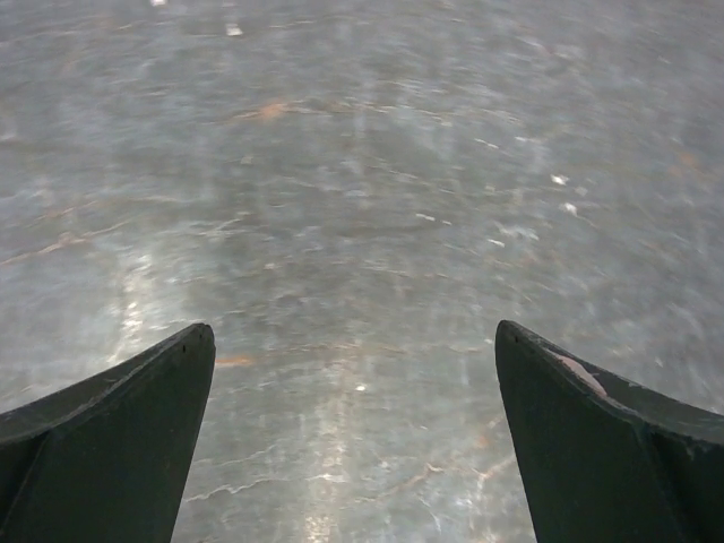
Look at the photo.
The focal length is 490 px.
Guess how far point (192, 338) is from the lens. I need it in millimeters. The depth of point (192, 338) is 130 mm.
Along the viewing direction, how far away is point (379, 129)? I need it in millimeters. From the lens, point (379, 129) is about 350 mm away.
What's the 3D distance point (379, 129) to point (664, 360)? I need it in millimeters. A straight line from point (379, 129) to point (664, 360) would be 316 mm long.
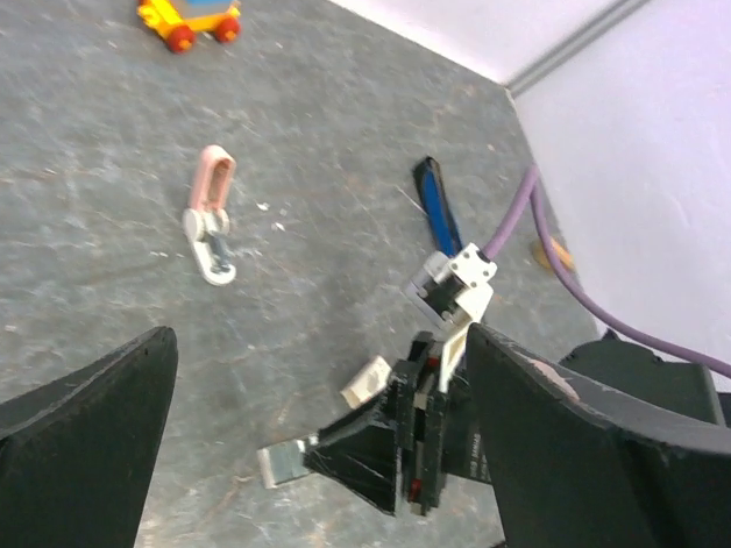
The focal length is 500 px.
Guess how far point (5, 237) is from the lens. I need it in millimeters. The depth of point (5, 237) is 320 mm.
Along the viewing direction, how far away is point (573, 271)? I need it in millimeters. From the lens, point (573, 271) is about 865 mm away.
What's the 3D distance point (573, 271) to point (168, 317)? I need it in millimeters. A straight line from point (573, 271) to point (168, 317) would be 697 mm long.
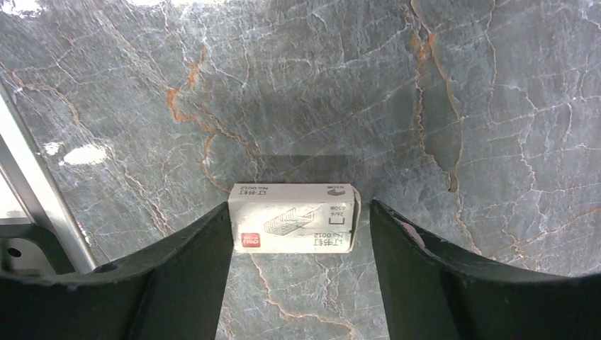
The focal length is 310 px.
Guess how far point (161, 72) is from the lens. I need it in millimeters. The depth of point (161, 72) is 120 mm.
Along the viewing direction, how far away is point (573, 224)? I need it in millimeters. From the lens, point (573, 224) is about 158 mm away.
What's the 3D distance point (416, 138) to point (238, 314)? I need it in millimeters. A straight line from point (416, 138) to point (238, 314) would be 149 mm long.
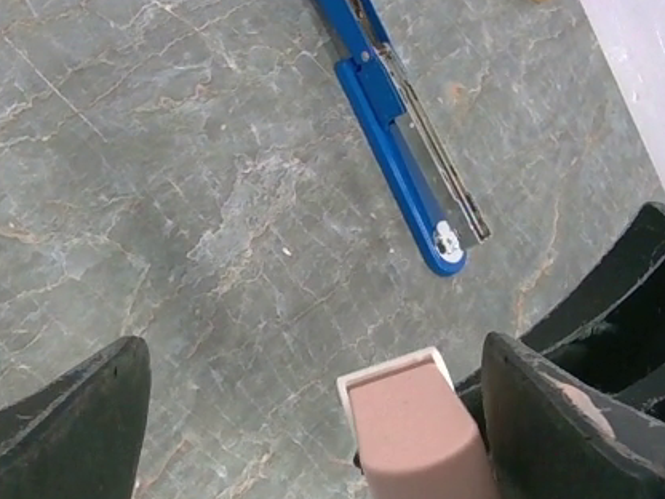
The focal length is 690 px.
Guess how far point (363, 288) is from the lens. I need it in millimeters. The depth of point (363, 288) is 405 mm.
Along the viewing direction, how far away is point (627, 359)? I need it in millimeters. From the lens, point (627, 359) is about 214 mm away.
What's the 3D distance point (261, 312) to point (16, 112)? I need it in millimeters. A straight line from point (261, 312) to point (16, 112) would be 148 mm long.
